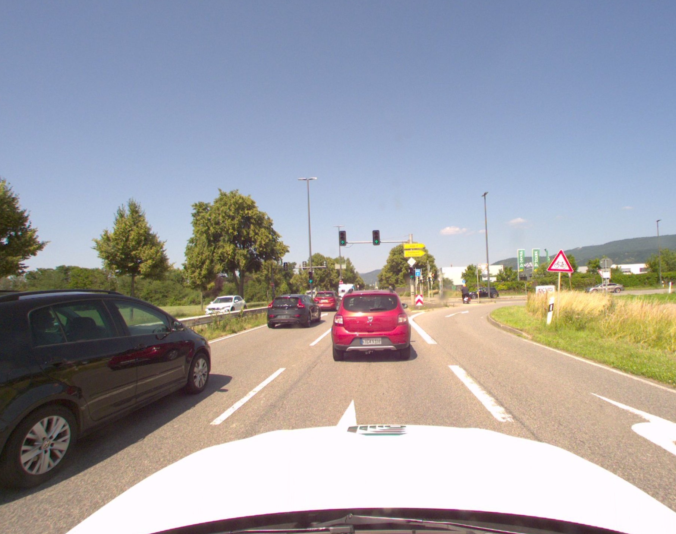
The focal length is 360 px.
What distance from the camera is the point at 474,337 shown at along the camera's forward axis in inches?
421

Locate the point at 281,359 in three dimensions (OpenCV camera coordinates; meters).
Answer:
(-1.24, 2.06, 8.16)

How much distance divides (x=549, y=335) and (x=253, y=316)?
13.3 metres

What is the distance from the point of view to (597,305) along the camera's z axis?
13.6 metres

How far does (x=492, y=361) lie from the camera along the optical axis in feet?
23.4

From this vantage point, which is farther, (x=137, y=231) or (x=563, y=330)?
(x=137, y=231)

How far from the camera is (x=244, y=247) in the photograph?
56.2 m

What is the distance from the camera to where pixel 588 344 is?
835 centimetres

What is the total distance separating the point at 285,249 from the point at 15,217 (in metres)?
35.6

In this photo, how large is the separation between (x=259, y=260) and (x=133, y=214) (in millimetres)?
25488

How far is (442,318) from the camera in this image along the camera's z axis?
18.3m

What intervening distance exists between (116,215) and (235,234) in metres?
19.7

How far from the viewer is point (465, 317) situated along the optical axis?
61.2 feet

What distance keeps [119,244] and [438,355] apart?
100 ft

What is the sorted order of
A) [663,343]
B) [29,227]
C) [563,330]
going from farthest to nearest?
[29,227]
[563,330]
[663,343]

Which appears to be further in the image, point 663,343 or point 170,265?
point 170,265

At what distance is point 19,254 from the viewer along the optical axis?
839 inches

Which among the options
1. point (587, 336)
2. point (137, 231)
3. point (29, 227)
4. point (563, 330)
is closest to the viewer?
point (587, 336)

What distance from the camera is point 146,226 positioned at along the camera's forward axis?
107ft

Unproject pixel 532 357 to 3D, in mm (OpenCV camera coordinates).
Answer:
(4199, 1925, 7345)

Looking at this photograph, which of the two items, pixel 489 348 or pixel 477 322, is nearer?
pixel 489 348

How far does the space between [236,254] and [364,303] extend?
47530 mm

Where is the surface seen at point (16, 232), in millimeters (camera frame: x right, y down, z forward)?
(-17672, -1808, 21988)
